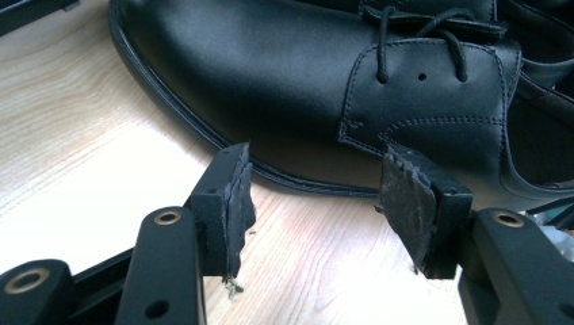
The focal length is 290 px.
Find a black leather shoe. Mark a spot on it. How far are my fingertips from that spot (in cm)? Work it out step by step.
Where the fingertips would meet: at (313, 179), depth ≈ 11.2 cm
Black leather shoe: at (282, 75), depth ≈ 14.1 cm
Ahead = object depth − fingertip depth = 14.1 − 11.2 = 2.9 cm
Right of the fingertips ≈ -1.2 cm
Down from the fingertips ≈ -4.8 cm
Straight-line distance = √(ahead² + right² + down²) = √(2.9² + (-1.2)² + (-4.8)²) = 5.7 cm
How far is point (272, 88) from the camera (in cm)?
14.2
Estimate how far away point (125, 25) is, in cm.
15.6
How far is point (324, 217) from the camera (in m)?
0.188
